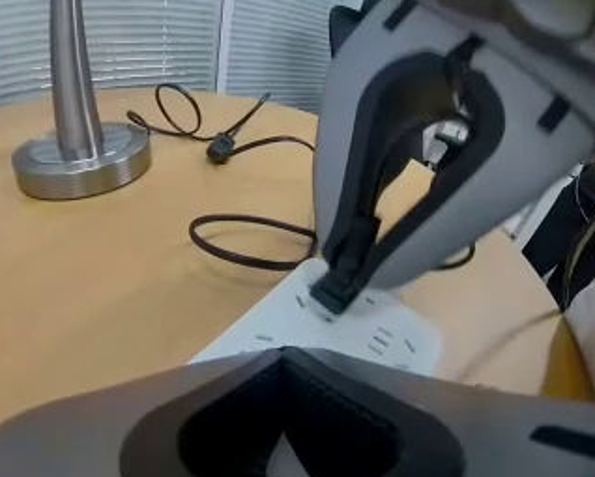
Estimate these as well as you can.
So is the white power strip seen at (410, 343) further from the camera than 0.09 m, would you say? yes
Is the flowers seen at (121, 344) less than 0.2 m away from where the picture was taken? flowers not found
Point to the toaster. not visible
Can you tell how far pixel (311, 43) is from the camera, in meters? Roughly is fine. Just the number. 0.90
